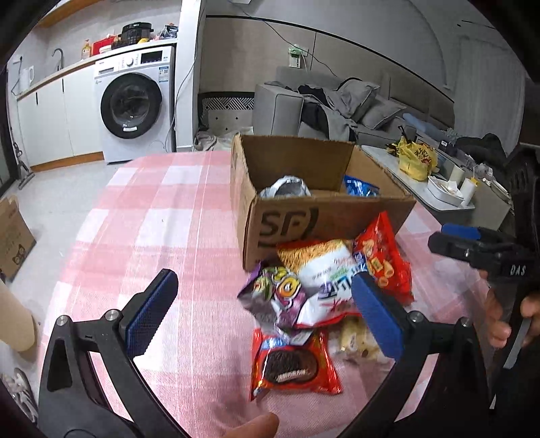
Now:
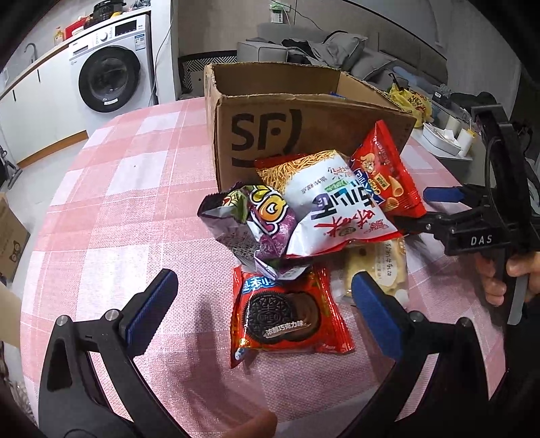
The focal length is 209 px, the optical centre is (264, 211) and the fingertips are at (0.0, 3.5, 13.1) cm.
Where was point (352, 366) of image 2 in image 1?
[340, 403]
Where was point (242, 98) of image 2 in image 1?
[273, 201]
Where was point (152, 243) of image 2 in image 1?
[182, 300]
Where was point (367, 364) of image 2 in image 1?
[351, 402]
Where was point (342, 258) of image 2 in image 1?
[338, 322]
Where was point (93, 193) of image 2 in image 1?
[122, 240]
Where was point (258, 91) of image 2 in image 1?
[280, 170]
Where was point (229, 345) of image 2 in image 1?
[249, 385]
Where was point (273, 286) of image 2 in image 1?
[285, 346]
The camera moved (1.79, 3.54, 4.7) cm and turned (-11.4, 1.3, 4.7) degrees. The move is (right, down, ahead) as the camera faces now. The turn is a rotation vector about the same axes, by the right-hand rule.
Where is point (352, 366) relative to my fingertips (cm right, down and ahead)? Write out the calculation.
Same point in image 1: (340, 403)
Lens distortion: too large to triangulate
Depth by eye ≈ 11.7 cm
Right of the camera ≈ 6.9 cm
Down from the camera ≈ 12.0 cm
From the fingertips = (right, down, depth) − fingertips = (6.9, 12.0, 11.7) − (0.0, 3.5, 13.1) = (6.9, 8.5, -1.4) cm
Between the fingers? no
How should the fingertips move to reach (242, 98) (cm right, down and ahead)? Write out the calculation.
Same point in image 1: (273, 201)
Lens distortion: too large to triangulate
Depth by eye ≈ 13.8 cm
Right of the camera ≈ -1.6 cm
Down from the camera ≈ -8.4 cm
From the fingertips = (right, down, depth) − fingertips = (-1.6, -8.4, 13.8) − (0.0, 3.5, 13.1) = (-1.6, -11.9, 0.7) cm
Between the fingers? no
